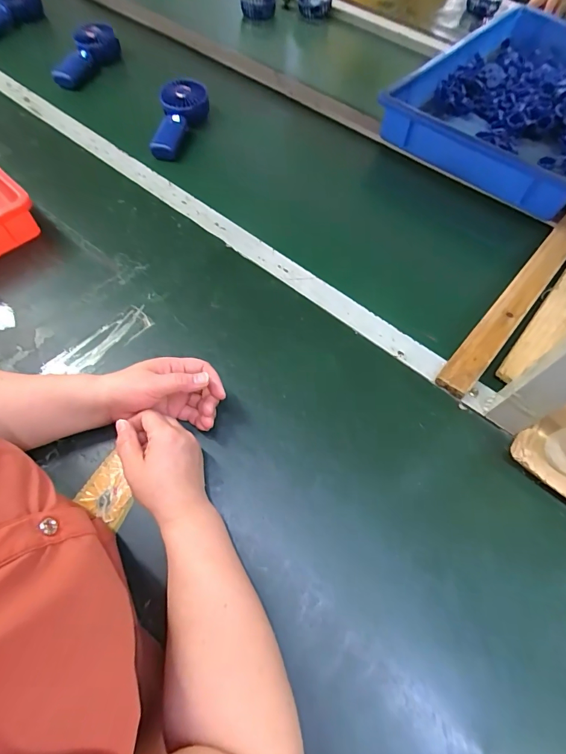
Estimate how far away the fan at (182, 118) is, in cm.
68.5
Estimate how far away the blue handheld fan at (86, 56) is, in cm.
78.6
